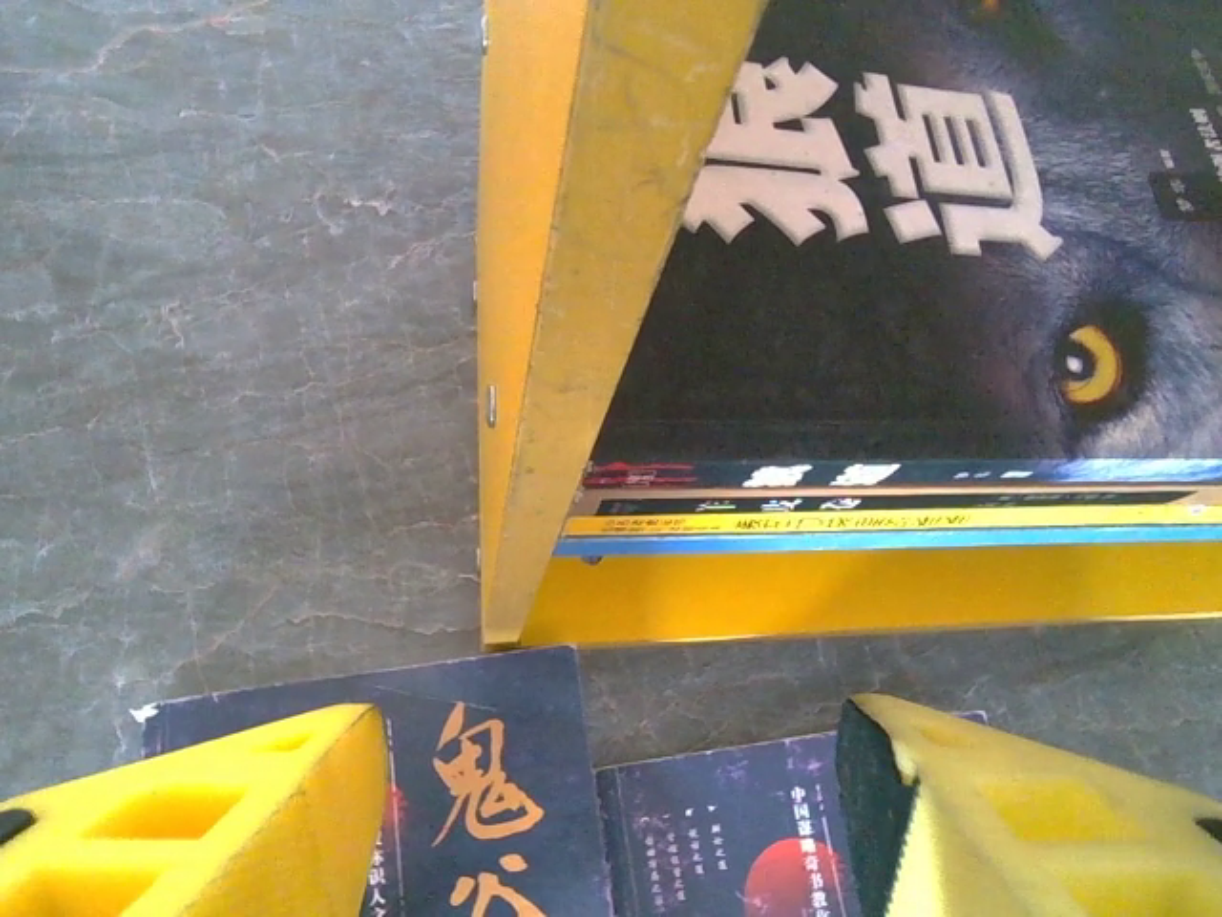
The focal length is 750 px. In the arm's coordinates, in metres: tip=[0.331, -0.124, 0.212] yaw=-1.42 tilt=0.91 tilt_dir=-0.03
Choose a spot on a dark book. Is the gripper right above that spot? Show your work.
Dark book: at (489, 826)
Going straight down, the gripper lands at: (499, 785)
Offset right in the image ~ -0.002 m
Offset up in the image ~ -0.013 m
Image right, in the arm's axes = (cos(yaw), sin(yaw)) = (cos(-1.42), sin(-1.42)) = (0.150, -0.989)
Image up, in the arm's axes = (-sin(yaw), cos(yaw)) = (0.989, 0.150)
Move = offset right * image right + offset up * image up = -0.002 * (0.150, -0.989) + (-0.013) * (0.989, 0.150) = (-0.013, 0.000) m
Goal = tip + move = (0.331, -0.124) + (-0.013, 0.000) = (0.318, -0.124) m
Distance to move = sqrt((-0.013)**2 + 0.000**2) = 0.013 m
Lined up (within 0.02 m)? 0.013 < 0.02, so yes
